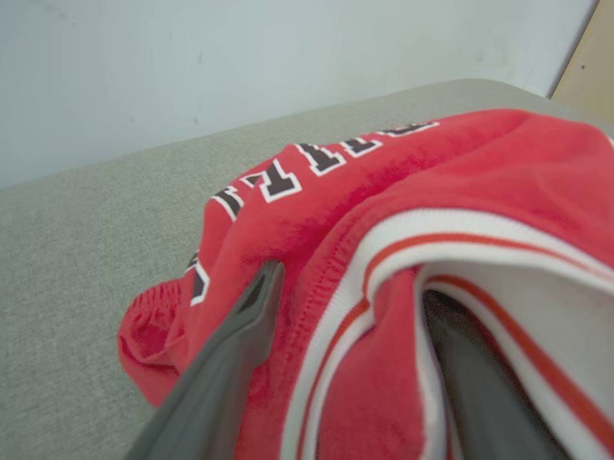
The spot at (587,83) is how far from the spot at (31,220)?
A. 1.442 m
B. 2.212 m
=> A
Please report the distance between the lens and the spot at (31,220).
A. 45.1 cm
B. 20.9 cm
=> B
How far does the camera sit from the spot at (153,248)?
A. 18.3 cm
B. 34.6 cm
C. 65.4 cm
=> A
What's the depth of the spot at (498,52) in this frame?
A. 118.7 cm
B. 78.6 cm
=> B
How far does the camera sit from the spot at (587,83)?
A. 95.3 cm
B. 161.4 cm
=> A
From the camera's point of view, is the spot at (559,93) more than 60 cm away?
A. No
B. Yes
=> B
